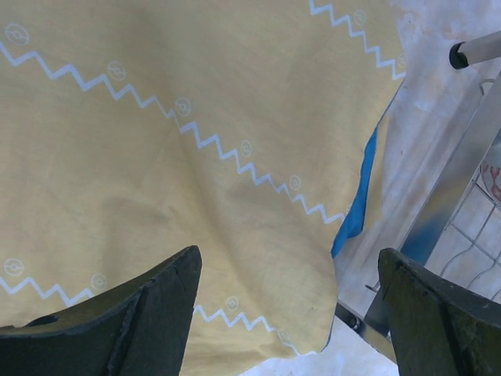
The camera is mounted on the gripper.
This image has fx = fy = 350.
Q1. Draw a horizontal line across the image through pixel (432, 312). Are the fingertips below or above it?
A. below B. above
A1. B. above

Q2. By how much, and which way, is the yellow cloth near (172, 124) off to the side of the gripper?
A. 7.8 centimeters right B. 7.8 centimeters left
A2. B. 7.8 centimeters left

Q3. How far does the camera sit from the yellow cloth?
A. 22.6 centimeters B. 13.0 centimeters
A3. A. 22.6 centimeters

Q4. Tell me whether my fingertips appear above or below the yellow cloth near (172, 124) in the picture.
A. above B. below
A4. B. below

